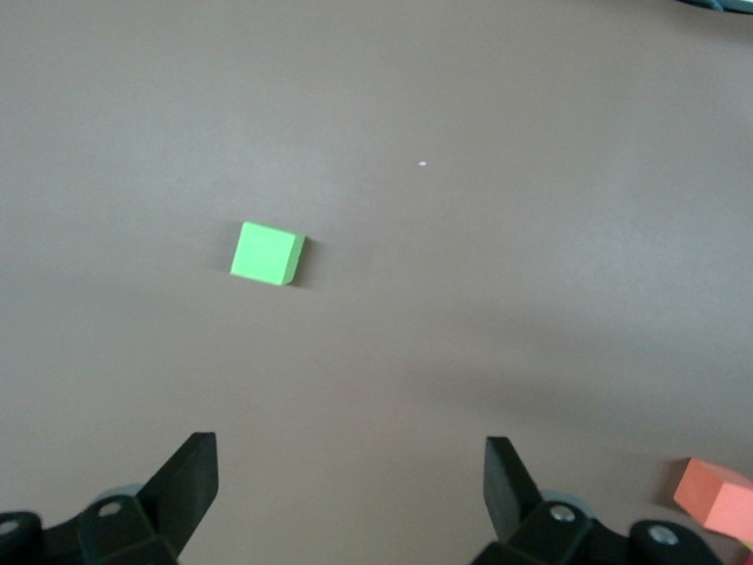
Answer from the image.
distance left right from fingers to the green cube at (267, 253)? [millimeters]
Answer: left: 115
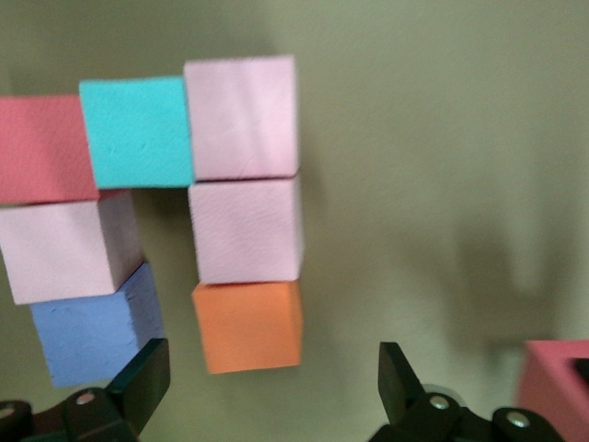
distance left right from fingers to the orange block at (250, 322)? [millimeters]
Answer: left: 18
